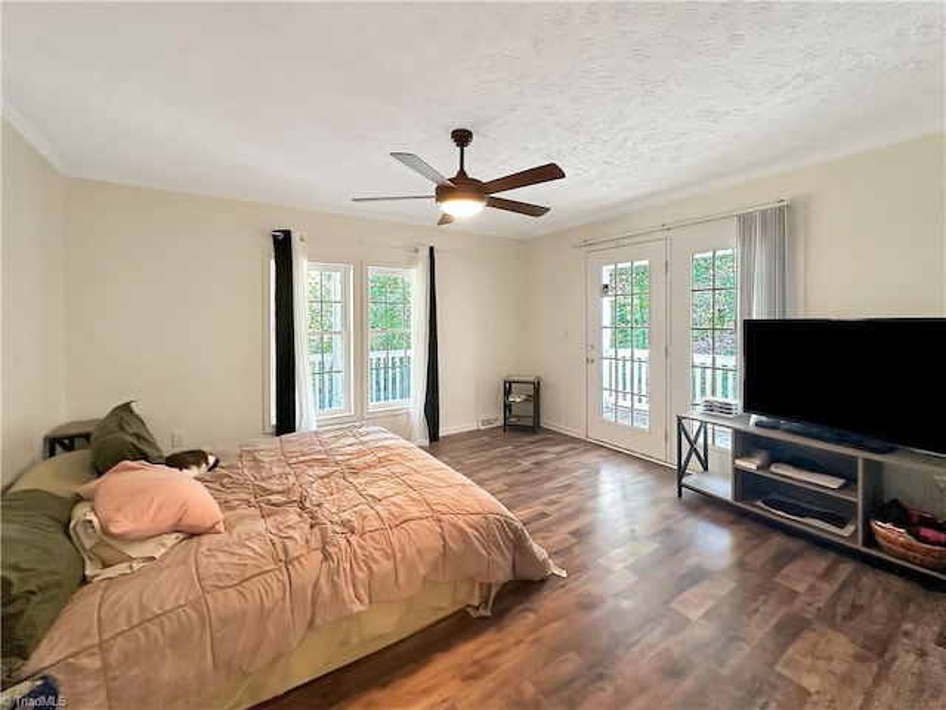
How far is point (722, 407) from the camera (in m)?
3.295
